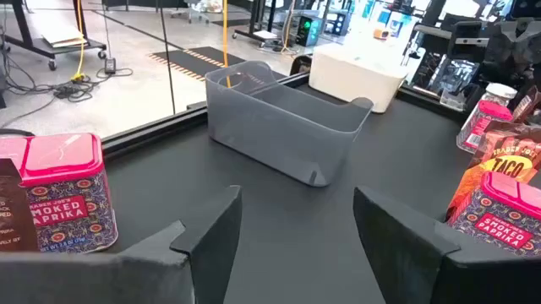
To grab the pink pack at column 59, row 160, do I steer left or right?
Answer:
left
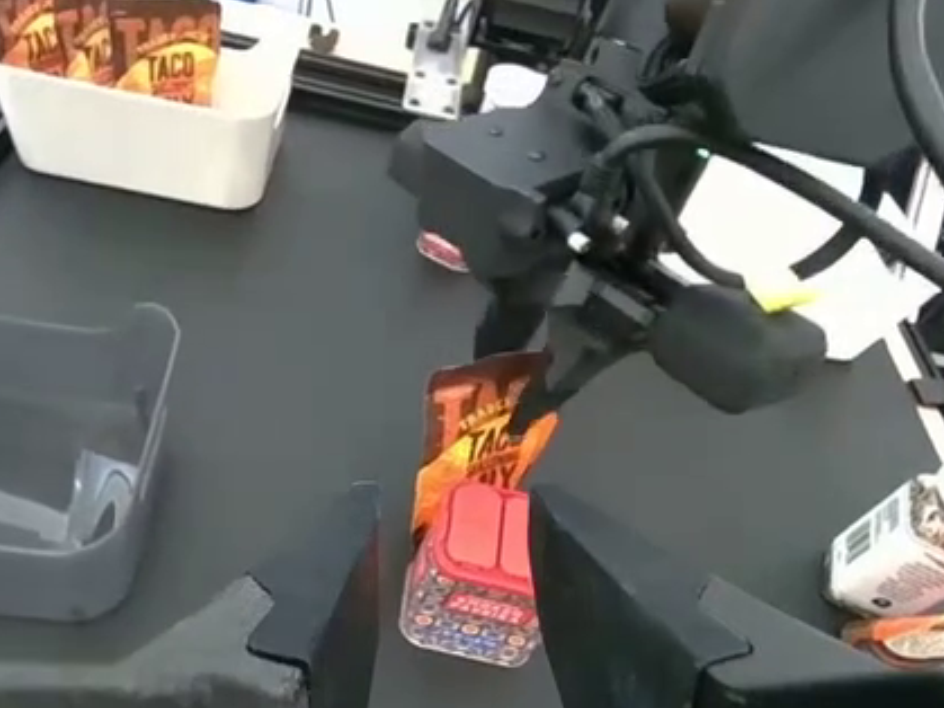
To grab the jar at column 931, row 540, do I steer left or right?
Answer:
right
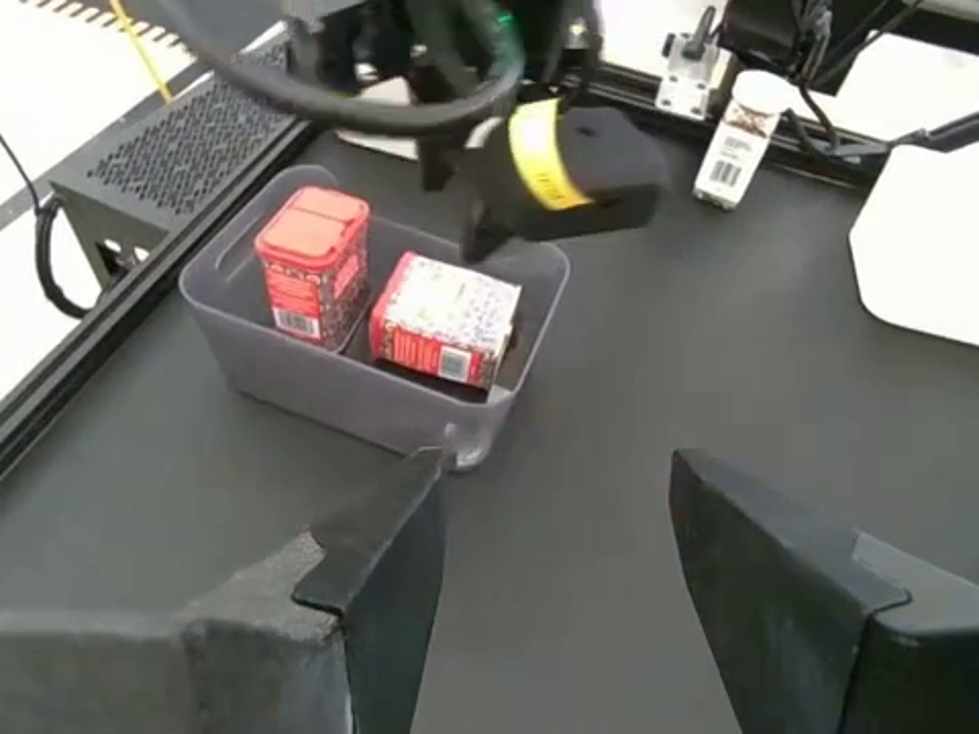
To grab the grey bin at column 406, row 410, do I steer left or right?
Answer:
left
